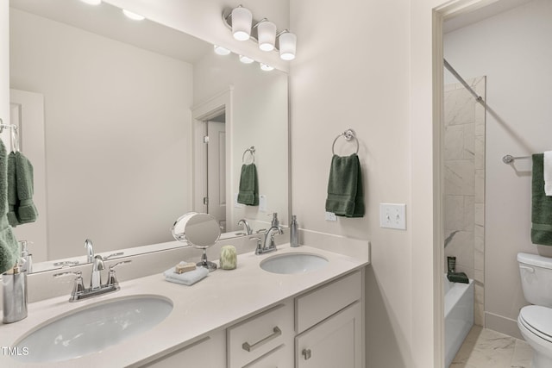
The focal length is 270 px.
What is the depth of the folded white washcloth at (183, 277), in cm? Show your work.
Edge pixels: (163, 276), (208, 274)
Physical span ~ 18.9 cm
Apparent span = sqrt((208 - 163)**2 + (276 - 274)**2) = 45 px
Distance = focal length * physical span / apparent span = 270 * 18.9 / 45 = 113.4 cm
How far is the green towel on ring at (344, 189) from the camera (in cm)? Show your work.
Edge pixels: (353, 153), (352, 217)
Physical span ~ 34.3 cm
Apparent span = sqrt((353 - 352)**2 + (217 - 153)**2) = 64 px
Distance = focal length * physical span / apparent span = 270 * 34.3 / 64 = 144.7 cm
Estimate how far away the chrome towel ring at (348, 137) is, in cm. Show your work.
Edge pixels: (331, 145), (359, 145)
Physical span ~ 15.2 cm
Apparent span = 359 - 331 = 28 px
Distance = focal length * physical span / apparent span = 270 * 15.2 / 28 = 146.6 cm
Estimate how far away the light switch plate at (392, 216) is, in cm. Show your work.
Edge pixels: (392, 203), (392, 229)
Physical span ~ 12.7 cm
Apparent span = 229 - 203 = 26 px
Distance = focal length * physical span / apparent span = 270 * 12.7 / 26 = 131.9 cm
